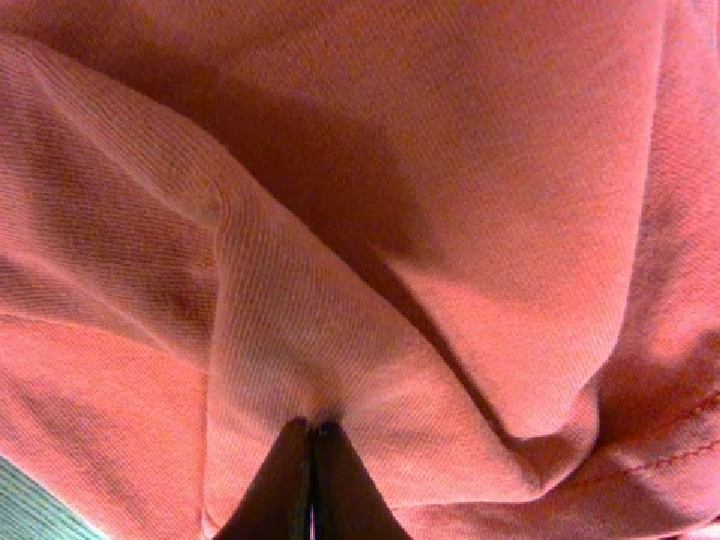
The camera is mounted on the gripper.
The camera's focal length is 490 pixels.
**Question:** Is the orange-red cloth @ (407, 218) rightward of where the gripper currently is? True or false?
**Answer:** True.

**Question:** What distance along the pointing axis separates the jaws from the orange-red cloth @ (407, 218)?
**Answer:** 0.009 meters or so.

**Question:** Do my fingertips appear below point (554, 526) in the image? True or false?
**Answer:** False.

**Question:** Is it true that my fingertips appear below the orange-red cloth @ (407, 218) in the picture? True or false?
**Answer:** True.

